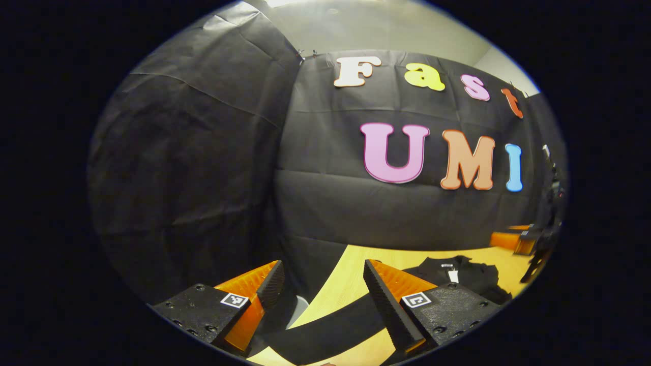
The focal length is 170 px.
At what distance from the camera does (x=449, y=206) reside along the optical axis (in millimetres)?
590

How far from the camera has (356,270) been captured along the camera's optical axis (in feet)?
1.59

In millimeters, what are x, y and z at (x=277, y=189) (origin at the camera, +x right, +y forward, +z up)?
(-262, 850, -29)

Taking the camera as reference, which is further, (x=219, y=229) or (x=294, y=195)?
(x=294, y=195)

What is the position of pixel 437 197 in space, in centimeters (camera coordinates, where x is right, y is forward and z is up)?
(51.6, 61.4, -7.0)

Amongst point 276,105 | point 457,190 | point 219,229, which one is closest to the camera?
point 219,229

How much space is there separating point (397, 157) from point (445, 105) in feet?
1.47

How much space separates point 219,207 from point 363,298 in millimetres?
523

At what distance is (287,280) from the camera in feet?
2.63

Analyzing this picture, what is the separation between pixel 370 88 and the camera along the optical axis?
0.72 m

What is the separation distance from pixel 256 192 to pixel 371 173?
0.52 meters

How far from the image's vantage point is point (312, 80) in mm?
860

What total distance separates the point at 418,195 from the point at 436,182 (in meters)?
0.12

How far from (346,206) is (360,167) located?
22.0 cm

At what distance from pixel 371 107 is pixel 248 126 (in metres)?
0.60

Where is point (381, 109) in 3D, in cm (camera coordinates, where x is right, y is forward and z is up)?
(28.5, 70.6, 44.0)

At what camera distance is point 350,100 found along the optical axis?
767mm

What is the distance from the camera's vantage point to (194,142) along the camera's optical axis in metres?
0.32

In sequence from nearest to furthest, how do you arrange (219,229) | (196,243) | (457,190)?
1. (196,243)
2. (219,229)
3. (457,190)

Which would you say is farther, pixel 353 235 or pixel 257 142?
pixel 353 235

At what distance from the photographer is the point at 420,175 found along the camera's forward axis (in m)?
0.64

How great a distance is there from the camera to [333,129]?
0.79 meters

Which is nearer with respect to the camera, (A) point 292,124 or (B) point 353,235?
(B) point 353,235
